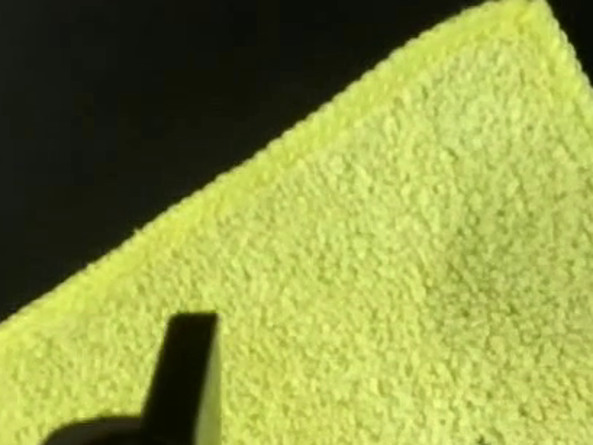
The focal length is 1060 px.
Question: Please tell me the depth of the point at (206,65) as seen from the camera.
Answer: 21.0 cm

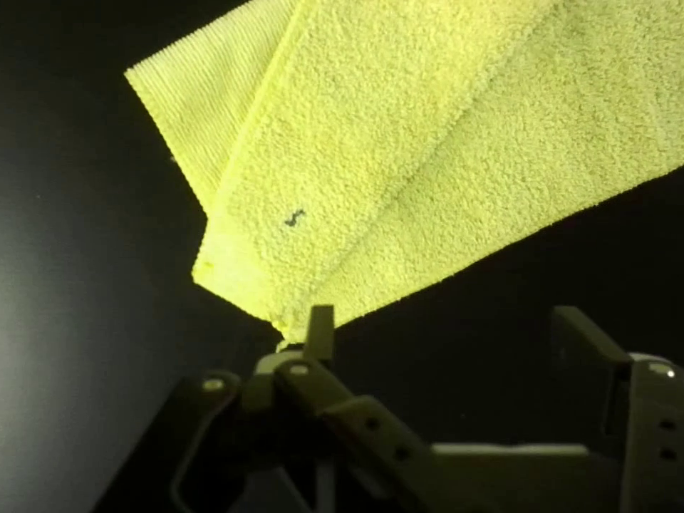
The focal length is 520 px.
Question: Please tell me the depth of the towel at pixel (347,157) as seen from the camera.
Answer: 22.5 cm

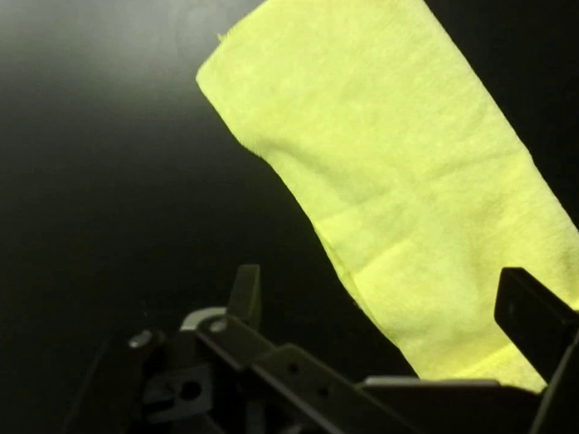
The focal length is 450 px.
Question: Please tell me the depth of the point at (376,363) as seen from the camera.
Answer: 34.0 cm

